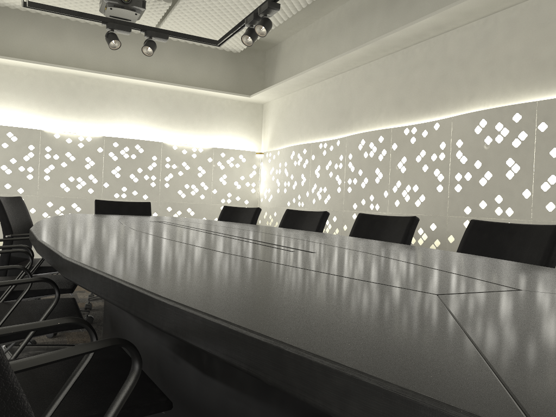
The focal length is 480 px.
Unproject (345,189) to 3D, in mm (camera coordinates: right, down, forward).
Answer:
(589, -163, 4198)

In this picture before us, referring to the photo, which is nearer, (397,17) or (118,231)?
(118,231)

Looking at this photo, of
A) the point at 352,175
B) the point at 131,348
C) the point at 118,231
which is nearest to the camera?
the point at 131,348

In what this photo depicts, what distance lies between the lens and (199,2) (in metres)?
4.16

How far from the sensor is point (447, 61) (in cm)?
330

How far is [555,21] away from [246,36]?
6.14 feet

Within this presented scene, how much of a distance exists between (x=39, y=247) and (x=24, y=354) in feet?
4.59

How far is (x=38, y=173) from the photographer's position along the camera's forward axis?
472 centimetres

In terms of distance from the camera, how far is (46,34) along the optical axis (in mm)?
4850

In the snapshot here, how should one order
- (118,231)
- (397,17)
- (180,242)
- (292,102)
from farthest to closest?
(292,102)
(397,17)
(118,231)
(180,242)

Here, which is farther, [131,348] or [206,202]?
[206,202]

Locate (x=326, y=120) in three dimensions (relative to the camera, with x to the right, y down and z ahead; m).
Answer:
(0.46, -0.85, 4.65)

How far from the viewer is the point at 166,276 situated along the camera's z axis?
73cm

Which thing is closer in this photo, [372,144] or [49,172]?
[372,144]

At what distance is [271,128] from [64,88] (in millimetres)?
2276

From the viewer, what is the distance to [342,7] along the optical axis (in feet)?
14.7

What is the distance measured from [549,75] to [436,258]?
1959mm

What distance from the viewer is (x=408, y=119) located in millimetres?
3621

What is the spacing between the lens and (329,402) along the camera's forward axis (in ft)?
1.18

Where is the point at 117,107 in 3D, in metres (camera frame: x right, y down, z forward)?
(-1.73, -1.08, 5.18)

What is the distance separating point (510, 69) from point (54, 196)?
414cm

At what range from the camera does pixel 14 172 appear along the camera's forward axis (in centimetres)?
464

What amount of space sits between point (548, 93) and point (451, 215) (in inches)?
35.8
